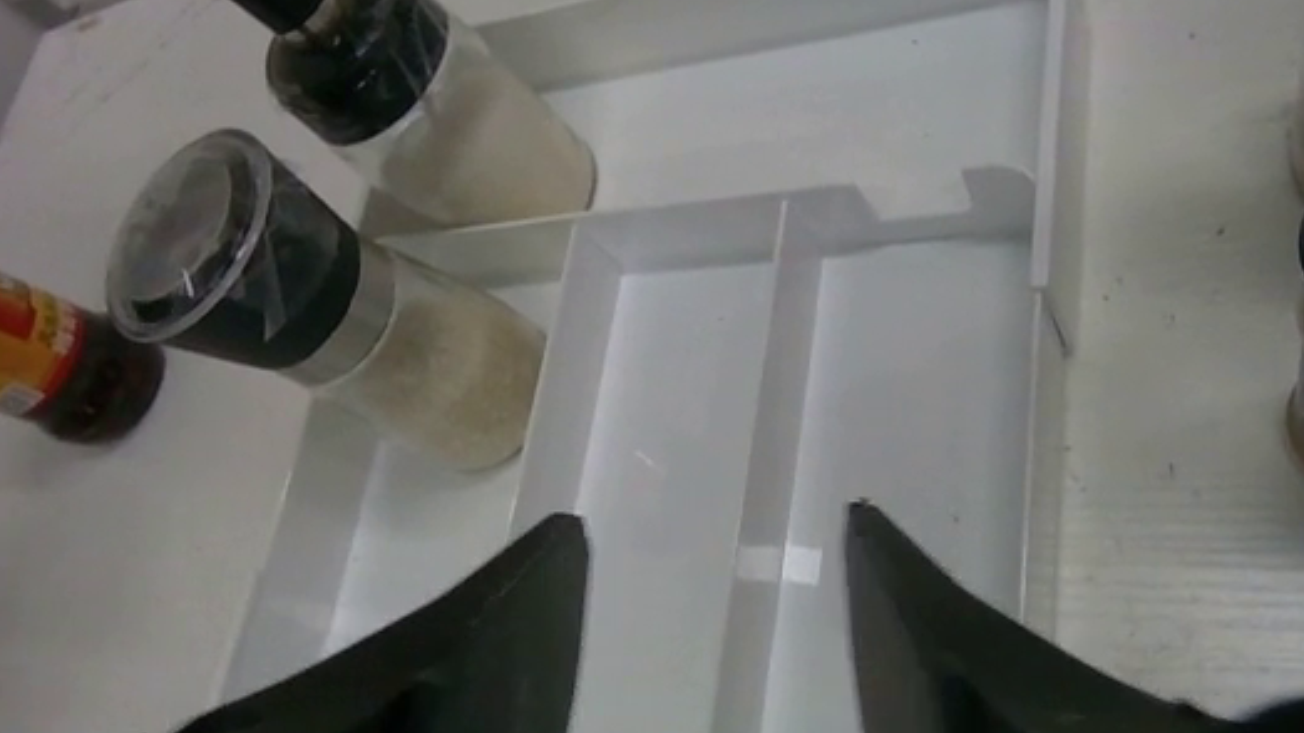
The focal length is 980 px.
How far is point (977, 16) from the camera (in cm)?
33.7
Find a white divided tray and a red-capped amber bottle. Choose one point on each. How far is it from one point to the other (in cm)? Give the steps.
White divided tray: at (788, 349), depth ≈ 30.8 cm
Red-capped amber bottle: at (33, 359), depth ≈ 42.6 cm
Offset across the image ≈ 32.8 cm
Depth offset = 42.6 - 30.8 = 11.8 cm
Straight-line distance = sqrt(offset across the image^2 + depth offset^2) = sqrt(32.8^2 + 11.8^2) = 34.9 cm
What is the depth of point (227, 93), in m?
0.544
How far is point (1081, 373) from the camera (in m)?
0.281
